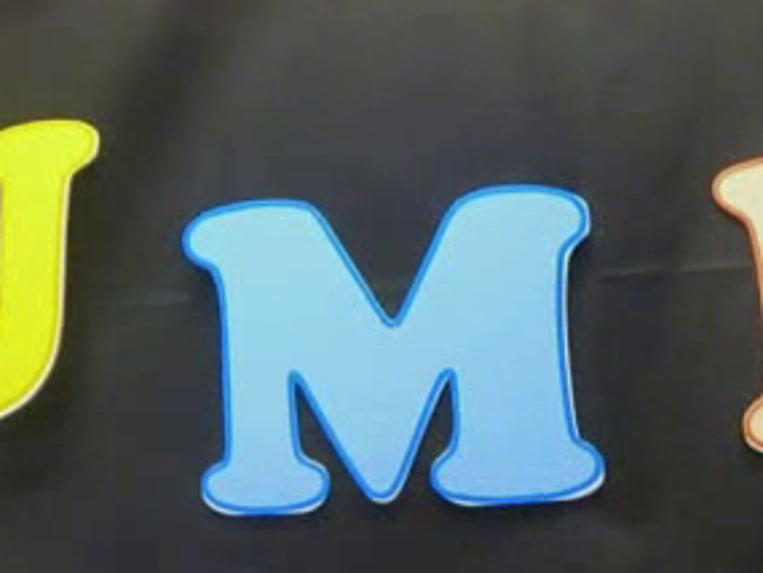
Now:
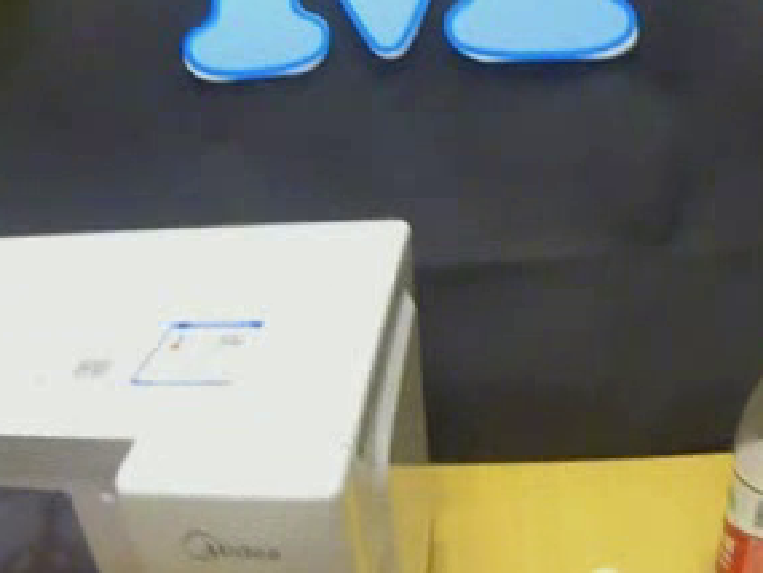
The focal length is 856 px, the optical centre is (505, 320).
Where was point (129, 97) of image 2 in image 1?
[159, 518]
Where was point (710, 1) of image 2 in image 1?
[670, 433]
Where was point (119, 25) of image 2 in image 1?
[145, 453]
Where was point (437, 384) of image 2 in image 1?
out of view
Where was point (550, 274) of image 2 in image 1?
out of view
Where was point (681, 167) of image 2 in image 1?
out of view
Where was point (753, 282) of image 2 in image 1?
out of view
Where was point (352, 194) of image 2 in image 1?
out of view
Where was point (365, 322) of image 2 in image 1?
out of view
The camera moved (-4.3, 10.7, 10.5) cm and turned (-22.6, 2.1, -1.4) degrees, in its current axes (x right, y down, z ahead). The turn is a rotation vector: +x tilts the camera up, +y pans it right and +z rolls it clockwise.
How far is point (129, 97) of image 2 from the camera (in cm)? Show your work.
Same point in image 1: (159, 518)
Lens distortion: too large to triangulate
Depth by eye ≈ 60.2 cm
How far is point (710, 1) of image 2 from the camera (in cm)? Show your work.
Same point in image 1: (670, 433)
Lens distortion: too large to triangulate
Depth by eye ≈ 59.8 cm
